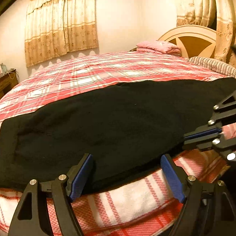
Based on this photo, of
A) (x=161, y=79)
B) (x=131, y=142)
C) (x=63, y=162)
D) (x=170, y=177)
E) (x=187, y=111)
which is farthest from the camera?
(x=161, y=79)

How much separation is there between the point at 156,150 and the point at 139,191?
0.051 metres

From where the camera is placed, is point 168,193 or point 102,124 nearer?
point 168,193

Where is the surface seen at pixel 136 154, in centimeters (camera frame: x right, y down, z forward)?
(2.0, 4.0, 11.7)

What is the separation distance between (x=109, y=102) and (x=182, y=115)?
12.0 centimetres

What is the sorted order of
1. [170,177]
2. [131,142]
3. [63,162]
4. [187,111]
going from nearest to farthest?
[170,177] → [63,162] → [131,142] → [187,111]

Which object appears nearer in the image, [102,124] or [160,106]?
[102,124]

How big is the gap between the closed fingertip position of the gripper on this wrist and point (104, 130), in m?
0.039

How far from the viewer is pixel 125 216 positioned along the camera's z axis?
7.9 cm

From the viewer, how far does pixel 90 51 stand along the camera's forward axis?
1.916 metres

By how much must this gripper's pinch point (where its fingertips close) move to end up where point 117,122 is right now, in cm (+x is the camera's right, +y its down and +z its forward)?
(-1.0, -3.7, 1.7)

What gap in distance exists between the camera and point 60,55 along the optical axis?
1681mm

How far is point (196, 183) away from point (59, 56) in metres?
2.430

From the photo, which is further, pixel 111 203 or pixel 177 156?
pixel 177 156

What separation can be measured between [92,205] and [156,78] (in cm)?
35.1

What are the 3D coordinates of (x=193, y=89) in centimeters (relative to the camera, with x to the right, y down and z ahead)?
(18.7, -7.5, 23.1)

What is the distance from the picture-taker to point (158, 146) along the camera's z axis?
124mm

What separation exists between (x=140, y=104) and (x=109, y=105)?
0.160ft

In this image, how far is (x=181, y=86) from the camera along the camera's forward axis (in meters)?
0.236

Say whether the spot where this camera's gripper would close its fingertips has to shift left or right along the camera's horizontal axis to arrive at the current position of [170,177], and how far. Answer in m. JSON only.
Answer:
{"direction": "right", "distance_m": 0.036}

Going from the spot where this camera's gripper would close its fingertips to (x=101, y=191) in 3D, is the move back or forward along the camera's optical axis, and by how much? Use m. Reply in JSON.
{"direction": "back", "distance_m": 0.029}

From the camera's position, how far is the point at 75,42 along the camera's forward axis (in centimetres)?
165.7

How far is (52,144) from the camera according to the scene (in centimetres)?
11.7

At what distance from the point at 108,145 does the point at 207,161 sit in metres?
0.145

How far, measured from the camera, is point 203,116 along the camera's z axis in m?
0.158

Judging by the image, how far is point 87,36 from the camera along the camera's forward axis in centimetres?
166.1

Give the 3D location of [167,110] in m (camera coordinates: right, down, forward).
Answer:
(0.078, -0.012, 0.167)
